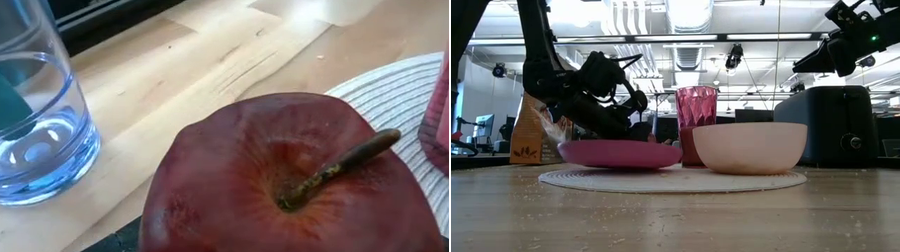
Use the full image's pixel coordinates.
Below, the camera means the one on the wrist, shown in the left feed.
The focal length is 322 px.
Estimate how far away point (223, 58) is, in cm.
22.0
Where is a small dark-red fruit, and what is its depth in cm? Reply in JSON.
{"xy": [289, 228], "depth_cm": 6.0}
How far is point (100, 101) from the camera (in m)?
0.20
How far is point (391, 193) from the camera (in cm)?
6.4
